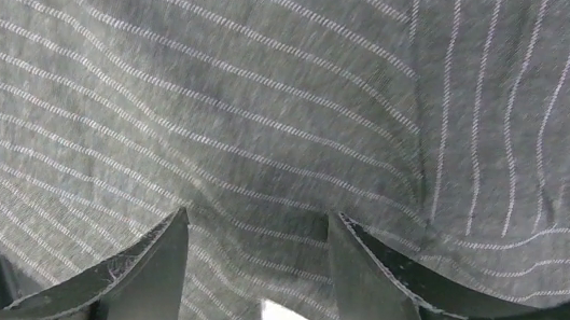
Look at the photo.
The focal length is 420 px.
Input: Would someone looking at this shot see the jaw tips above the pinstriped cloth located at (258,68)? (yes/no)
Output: No.
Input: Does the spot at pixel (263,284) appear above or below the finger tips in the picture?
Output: Below.
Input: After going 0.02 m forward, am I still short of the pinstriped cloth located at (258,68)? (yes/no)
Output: Yes.
